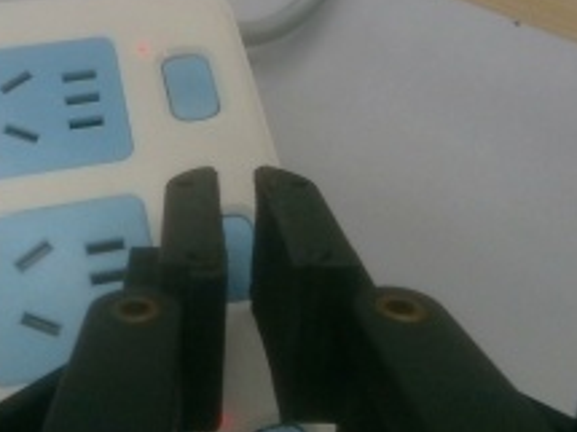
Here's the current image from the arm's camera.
Input: Are the camera and the white power strip at (60, 111) separated by more than 7 centimetres?
[A] Yes
[B] No
Output: A
Input: How far from the camera would you say point (140, 124) is?
[A] 7.4 centimetres
[B] 12.7 centimetres
Output: B
Input: How far back from the lens is point (132, 197)?
[A] 7.0 centimetres
[B] 20.6 centimetres
[C] 12.0 centimetres
[D] 35.6 centimetres
Output: C
